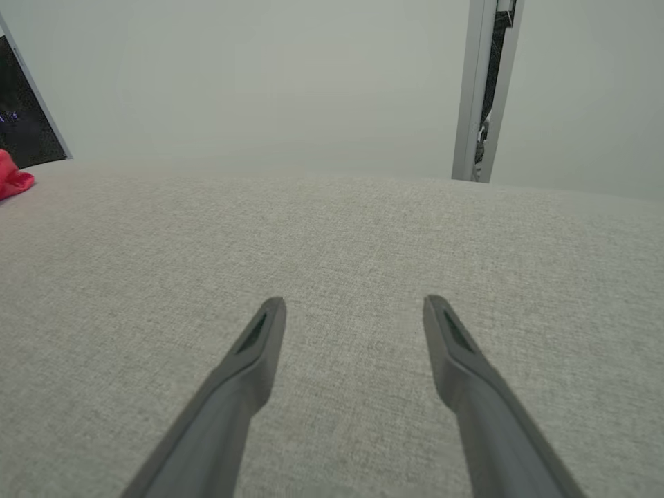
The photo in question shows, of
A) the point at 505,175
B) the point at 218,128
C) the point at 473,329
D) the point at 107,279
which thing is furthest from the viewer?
the point at 218,128

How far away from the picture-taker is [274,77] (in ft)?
1.96

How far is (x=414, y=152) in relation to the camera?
1.903 ft

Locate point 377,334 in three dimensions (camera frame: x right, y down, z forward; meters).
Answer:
(0.021, 0.038, 0.153)

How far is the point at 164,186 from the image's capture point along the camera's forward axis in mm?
342

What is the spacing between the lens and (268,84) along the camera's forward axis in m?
0.61

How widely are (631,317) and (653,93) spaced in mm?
455

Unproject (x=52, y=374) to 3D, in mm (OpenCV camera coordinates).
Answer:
(-126, 57, 156)

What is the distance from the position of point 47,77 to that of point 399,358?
1.02m

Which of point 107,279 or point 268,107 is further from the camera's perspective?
point 268,107

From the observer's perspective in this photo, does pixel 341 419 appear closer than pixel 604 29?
Yes

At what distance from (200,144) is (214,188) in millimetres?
476

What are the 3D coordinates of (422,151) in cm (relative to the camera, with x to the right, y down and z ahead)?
(15.5, -16.6, 57.4)

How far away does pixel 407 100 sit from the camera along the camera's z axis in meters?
0.54

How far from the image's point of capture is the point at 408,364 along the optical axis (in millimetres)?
139

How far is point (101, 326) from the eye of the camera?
0.588 feet

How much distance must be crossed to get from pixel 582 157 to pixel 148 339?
0.60m

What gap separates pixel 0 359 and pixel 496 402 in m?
0.22

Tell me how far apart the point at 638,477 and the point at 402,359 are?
84mm

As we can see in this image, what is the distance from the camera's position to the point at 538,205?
0.848ft

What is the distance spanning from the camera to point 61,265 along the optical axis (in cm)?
24.0

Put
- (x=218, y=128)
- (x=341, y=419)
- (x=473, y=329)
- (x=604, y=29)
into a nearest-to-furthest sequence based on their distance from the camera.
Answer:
1. (x=341, y=419)
2. (x=473, y=329)
3. (x=604, y=29)
4. (x=218, y=128)
